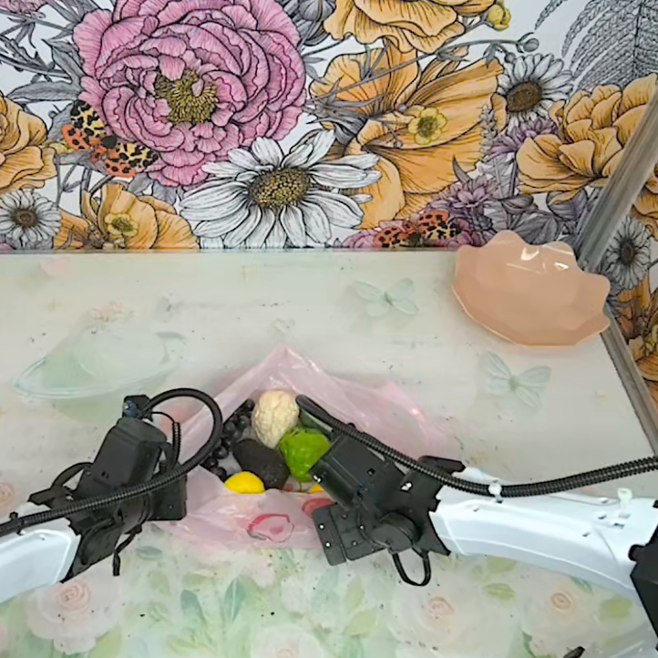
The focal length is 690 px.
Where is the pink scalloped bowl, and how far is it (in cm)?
(529, 294), 113.8 cm
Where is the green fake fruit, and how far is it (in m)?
(299, 447), 0.916 m
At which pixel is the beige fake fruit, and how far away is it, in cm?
(270, 416), 95.9 cm
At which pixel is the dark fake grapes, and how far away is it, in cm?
(224, 439), 95.7 cm
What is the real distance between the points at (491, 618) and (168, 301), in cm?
66.8
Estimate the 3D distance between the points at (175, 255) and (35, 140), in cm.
31.1
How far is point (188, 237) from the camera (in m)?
1.256
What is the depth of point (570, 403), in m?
1.050
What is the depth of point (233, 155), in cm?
111.7
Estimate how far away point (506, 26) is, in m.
0.963
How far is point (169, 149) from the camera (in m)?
1.114
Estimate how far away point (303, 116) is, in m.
1.072
